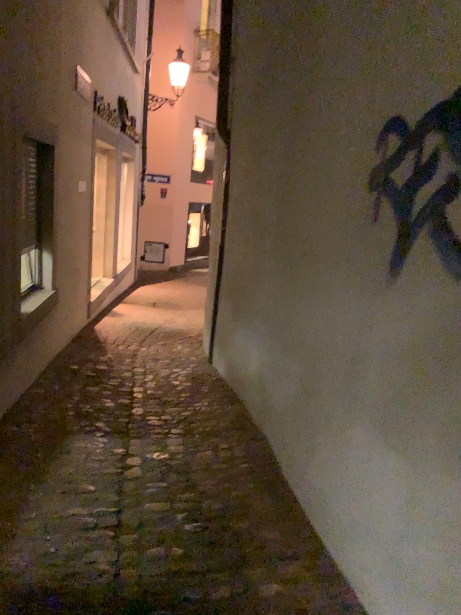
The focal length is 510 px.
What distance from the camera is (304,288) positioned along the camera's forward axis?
8.81ft

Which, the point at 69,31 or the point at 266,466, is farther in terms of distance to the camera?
the point at 69,31

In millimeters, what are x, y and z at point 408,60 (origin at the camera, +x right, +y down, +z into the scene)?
(615, -829, 1753)

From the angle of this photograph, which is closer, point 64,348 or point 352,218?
point 352,218

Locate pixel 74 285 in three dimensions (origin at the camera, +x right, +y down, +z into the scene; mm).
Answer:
(-1488, -142, 4879)

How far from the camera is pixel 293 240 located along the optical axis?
2.89 meters

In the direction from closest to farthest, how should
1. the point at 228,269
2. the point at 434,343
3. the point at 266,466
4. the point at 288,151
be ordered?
the point at 434,343, the point at 266,466, the point at 288,151, the point at 228,269

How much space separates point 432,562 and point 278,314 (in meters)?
1.79

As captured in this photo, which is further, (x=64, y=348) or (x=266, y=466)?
(x=64, y=348)

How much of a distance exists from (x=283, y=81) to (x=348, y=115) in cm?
96

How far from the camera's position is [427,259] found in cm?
160

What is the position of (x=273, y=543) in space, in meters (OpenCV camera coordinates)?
(0.18, 0.99, 2.09)

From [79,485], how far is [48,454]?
0.36 m

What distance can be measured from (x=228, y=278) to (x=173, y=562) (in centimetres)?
292

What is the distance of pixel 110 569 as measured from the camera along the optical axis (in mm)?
1880

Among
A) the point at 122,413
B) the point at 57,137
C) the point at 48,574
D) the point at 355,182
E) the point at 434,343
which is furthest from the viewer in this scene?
the point at 57,137

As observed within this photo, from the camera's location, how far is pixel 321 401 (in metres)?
2.35

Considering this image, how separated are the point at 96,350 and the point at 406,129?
3696 millimetres

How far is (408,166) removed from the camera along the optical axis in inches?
67.8

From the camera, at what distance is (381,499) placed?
1762 millimetres

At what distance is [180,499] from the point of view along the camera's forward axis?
2.37 metres

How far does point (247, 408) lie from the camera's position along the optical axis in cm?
363

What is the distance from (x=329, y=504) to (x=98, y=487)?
42.3 inches
